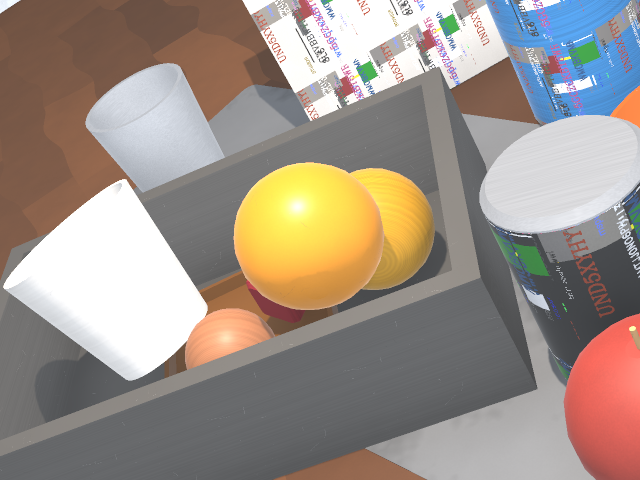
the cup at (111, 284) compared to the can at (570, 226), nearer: the can
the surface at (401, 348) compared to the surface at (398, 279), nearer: the surface at (401, 348)
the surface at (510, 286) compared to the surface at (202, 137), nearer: the surface at (510, 286)
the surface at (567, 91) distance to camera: 65 centimetres
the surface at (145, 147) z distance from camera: 71 centimetres
